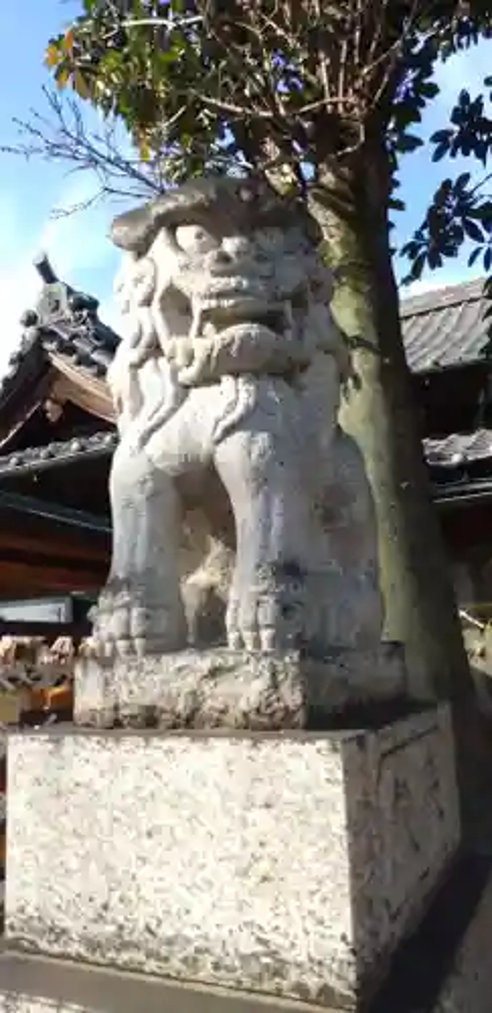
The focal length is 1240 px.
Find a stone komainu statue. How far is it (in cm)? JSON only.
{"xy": [233, 438], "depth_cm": 216.0}
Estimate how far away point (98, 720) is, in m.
2.159
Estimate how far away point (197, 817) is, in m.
1.963
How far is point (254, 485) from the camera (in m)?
2.134
